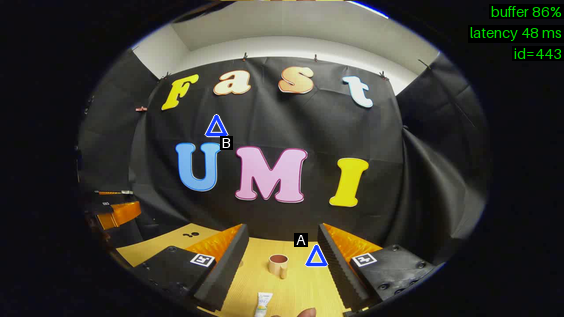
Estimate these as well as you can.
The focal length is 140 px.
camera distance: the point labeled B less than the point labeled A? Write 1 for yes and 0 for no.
0
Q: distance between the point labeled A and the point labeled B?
0.910 metres
